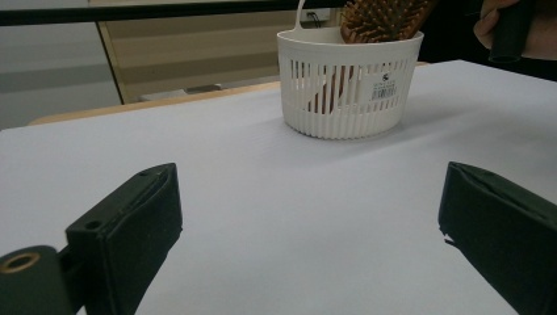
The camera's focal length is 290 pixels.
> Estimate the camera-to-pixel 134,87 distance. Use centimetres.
133.3
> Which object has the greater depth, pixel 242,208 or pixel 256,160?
pixel 256,160
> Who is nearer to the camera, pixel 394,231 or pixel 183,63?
pixel 394,231
